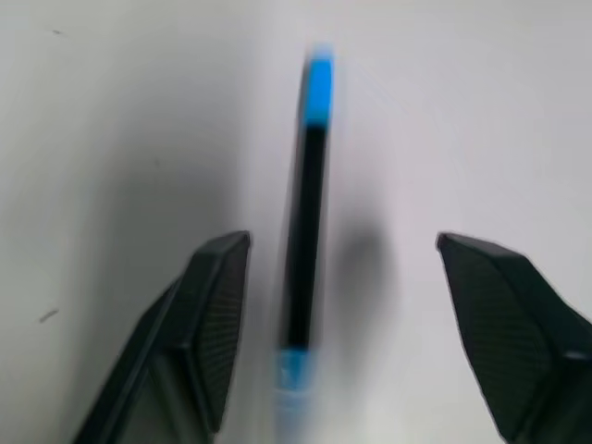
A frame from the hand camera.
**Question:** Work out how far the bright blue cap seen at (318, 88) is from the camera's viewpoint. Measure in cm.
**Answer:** 15.1 centimeters.

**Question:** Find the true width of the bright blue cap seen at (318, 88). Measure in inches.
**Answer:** Roughly 0.4 inches.

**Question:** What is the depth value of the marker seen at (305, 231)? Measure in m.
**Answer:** It's roughly 0.132 meters from the lens.

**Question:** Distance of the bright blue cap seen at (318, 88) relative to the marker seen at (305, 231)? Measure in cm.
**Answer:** Estimated: 6.2 centimeters.

